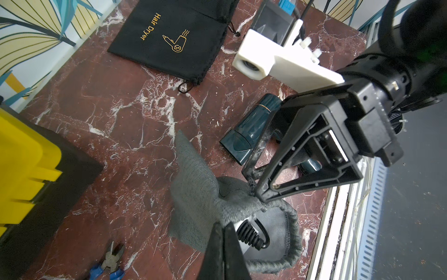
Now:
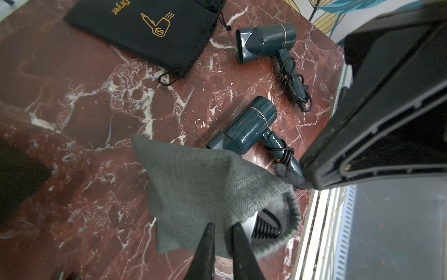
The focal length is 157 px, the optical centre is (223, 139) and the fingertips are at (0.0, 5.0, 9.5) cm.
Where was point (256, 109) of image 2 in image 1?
[264, 106]
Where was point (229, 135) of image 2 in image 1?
[239, 132]
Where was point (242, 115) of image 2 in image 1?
[250, 113]
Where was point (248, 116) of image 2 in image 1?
[256, 113]
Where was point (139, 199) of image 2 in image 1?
[166, 188]
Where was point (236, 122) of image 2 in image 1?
[245, 119]
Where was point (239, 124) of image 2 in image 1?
[248, 121]
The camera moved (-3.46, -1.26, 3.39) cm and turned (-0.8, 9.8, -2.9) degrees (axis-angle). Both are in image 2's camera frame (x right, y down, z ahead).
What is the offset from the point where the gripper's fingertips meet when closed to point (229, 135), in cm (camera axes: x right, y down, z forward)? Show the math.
In image 1: (239, 132)
Lens distortion: small
Corrected for the turn = (239, 132) rotated by (0.8, -9.8, 2.9) degrees = (212, 130)
Parallax in x = 212 - 229 = -17 px
Pixels from centre = 212 - 223 = -11 px
Depth = (focal length × move right - pixels from centre × move ahead) / parallax = (157 × (-3.46) - (-11) × 3.39) / (-17) = (-543.22 - (-37.29)) / (-17) = -505.93 / (-17) = 29.8 cm
Right of the camera ≈ 1.2 cm
Down from the camera ≈ -0.6 cm
From the fingertips = (right, down, depth) - fingertips = (1.2, -0.6, 29.8) - (0.0, 5.0, 9.5) = (1.2, -5.6, 20.3) cm
Between the fingers? no
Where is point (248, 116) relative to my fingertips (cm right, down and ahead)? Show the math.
In image 1: (256, 113)
Lens distortion: small
Corrected for the turn = (256, 113) rotated by (0.8, -9.8, 2.9) degrees = (230, 112)
Parallax in x = 230 - 248 = -18 px
Pixels from centre = 230 - 223 = 7 px
Depth = (focal length × move right - pixels from centre × move ahead) / parallax = (157 × (-3.46) - 7 × 3.39) / (-18) = (-543.22 - 23.73) / (-18) = -566.95 / (-18) = 31.5 cm
Right of the camera ≈ 5.2 cm
Down from the camera ≈ -4.4 cm
From the fingertips = (right, down, depth) - fingertips = (5.2, -4.4, 31.5) - (0.0, 5.0, 9.5) = (5.2, -9.4, 22.0) cm
Between the fingers? no
